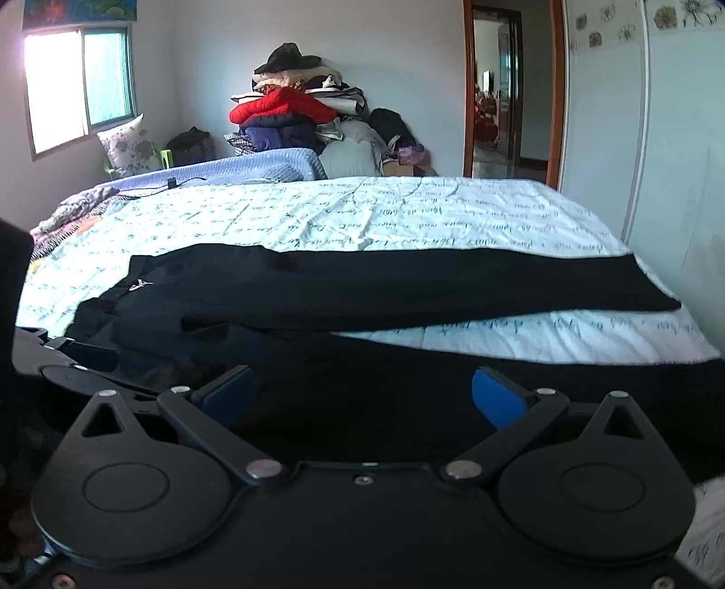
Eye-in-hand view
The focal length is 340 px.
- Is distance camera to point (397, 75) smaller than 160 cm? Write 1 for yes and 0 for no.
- 0
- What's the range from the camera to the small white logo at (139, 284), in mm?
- about 404 mm
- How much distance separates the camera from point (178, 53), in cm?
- about 213.6 cm
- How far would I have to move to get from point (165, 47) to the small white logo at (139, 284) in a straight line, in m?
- about 3.341 m
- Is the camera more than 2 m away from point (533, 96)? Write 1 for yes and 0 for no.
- 1
